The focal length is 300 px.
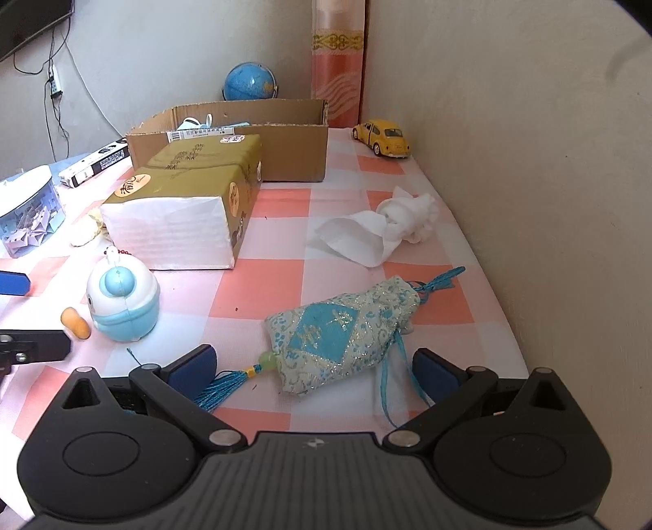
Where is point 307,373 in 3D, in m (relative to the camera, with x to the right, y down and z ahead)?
(-0.004, 0.042, 0.132)

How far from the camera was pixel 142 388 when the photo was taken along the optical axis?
0.069m

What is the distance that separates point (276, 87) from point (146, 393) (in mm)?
1165

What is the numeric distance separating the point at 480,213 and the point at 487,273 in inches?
2.08

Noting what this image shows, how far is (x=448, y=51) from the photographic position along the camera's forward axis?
0.242 meters

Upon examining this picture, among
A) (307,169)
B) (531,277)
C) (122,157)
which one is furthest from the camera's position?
(122,157)

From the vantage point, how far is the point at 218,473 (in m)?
0.045

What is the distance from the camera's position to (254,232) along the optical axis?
0.239 metres

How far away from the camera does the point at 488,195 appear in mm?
212

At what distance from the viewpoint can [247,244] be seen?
22.8 cm

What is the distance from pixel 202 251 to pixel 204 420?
0.149 meters

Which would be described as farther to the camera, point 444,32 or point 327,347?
point 444,32

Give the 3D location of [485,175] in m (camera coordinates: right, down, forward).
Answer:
(0.142, -0.087, 0.214)

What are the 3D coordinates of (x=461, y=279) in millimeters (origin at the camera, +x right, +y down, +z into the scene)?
(106, 0, 203)

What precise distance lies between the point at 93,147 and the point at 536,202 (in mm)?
1778

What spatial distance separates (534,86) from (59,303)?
38.0 centimetres

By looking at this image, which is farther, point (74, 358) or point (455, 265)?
point (455, 265)

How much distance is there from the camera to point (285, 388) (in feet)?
0.425

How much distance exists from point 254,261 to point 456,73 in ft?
0.913

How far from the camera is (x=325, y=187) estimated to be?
302 millimetres

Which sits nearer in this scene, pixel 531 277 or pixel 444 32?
pixel 531 277

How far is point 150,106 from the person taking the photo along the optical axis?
1.081m

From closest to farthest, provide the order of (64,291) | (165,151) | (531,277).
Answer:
(531,277), (64,291), (165,151)
